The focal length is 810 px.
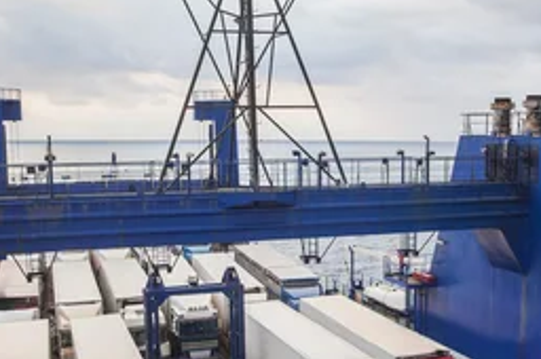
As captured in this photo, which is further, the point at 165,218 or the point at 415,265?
the point at 415,265

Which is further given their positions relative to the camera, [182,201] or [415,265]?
[415,265]

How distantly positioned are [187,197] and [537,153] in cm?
1019

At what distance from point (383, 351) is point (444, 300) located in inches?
266

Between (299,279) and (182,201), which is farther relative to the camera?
(299,279)

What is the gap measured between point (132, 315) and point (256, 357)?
815 cm

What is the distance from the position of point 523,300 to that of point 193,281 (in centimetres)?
1317

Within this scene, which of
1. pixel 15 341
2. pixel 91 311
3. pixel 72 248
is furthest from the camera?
pixel 91 311

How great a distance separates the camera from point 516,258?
23.9 metres

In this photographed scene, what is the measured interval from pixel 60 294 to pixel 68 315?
3860mm

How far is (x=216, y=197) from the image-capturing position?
2186cm

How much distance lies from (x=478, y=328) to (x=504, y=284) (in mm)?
2509

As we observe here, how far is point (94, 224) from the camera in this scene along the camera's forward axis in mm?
21236

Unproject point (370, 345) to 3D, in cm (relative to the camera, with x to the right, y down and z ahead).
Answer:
(309, 509, 2451)

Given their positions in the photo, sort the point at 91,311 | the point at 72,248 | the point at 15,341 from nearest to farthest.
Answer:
the point at 72,248 < the point at 15,341 < the point at 91,311

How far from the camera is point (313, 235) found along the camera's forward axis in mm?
22741

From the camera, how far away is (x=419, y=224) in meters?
23.4

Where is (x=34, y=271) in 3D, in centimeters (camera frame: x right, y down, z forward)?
(-1378, 549, 4913)

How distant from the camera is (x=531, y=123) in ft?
79.6

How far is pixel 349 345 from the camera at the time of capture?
24051 mm

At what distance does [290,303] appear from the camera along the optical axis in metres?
34.5

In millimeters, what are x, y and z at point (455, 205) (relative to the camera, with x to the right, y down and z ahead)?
(5399, 768, 23350)

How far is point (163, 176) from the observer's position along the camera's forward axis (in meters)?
21.6
